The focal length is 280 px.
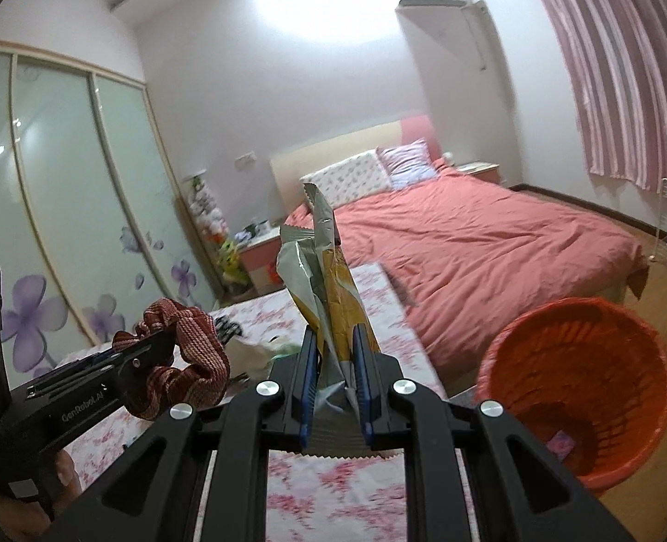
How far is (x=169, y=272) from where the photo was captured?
1832 millimetres

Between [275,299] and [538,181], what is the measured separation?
10.164 ft

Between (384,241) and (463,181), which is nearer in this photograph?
(384,241)

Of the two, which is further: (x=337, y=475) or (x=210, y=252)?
(x=210, y=252)

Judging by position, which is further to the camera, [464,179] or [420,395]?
[464,179]

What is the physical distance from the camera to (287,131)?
7.314ft

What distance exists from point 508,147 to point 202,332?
331.9 centimetres

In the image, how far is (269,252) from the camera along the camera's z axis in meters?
2.234

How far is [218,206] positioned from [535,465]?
2.669 meters

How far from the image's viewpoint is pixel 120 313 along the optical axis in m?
1.227

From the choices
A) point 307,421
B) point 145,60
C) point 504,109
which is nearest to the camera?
point 307,421

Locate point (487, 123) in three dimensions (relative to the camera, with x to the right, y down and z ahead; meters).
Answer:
(1.592, -1.514, 2.341)

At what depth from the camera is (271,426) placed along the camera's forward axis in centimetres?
6.6

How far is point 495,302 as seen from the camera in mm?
708

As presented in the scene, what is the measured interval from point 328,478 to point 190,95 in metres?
2.810

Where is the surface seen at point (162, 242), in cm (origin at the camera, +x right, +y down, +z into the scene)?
(-127.2, -20.5, 184.4)

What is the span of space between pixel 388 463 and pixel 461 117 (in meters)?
2.939

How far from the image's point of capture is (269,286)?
2338mm

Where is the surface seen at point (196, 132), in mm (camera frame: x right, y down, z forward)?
(-1233, -1231, 2120)

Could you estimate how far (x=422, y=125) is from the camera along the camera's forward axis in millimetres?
2242

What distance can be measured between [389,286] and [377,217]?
130.6 cm

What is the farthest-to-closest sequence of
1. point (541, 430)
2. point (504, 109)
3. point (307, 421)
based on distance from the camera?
point (504, 109) > point (541, 430) > point (307, 421)

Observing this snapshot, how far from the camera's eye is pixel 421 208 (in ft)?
5.508
